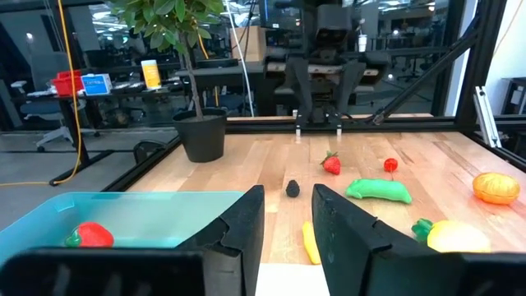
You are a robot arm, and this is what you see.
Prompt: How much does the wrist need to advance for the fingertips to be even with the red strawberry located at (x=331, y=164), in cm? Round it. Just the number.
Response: 37

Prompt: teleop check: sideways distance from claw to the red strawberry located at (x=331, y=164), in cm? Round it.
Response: 11 to the right

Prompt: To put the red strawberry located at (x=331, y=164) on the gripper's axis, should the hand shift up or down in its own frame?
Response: down

